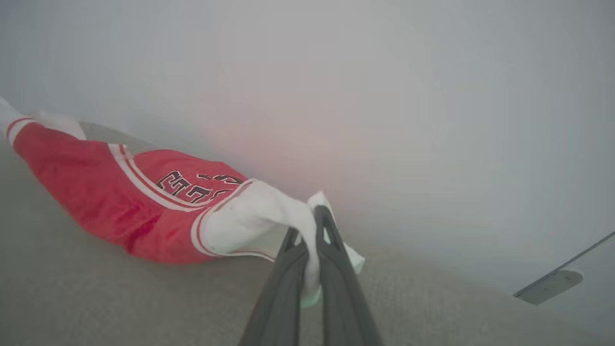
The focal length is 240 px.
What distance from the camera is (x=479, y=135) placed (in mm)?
308

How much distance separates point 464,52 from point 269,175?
0.366 meters

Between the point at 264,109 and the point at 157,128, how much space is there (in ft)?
0.933

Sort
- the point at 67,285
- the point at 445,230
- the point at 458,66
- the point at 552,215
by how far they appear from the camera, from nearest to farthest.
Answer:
the point at 67,285 → the point at 458,66 → the point at 552,215 → the point at 445,230

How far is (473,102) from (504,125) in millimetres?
51

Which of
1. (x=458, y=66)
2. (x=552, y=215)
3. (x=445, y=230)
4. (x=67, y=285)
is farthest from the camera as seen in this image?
(x=445, y=230)

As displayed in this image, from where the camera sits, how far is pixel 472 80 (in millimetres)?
275

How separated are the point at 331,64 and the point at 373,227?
1.031 feet

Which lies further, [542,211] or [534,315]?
[542,211]

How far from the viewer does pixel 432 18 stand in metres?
0.253

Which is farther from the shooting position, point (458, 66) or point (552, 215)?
point (552, 215)

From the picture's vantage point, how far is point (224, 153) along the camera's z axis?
490 mm

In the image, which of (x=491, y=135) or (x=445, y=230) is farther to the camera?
(x=445, y=230)

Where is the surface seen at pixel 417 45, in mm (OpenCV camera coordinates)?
(128, -148, 273)

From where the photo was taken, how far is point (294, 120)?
389 millimetres

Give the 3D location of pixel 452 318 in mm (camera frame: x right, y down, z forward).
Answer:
(153, 153, 244)

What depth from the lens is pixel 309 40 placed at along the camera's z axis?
30.8 cm

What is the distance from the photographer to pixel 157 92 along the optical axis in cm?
45.4

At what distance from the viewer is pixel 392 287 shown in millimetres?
262

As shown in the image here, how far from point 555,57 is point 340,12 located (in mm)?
236

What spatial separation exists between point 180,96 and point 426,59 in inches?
16.18

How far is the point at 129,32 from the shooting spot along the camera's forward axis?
0.393 metres

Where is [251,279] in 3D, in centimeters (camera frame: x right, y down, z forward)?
(-5.8, 11.1, 24.4)
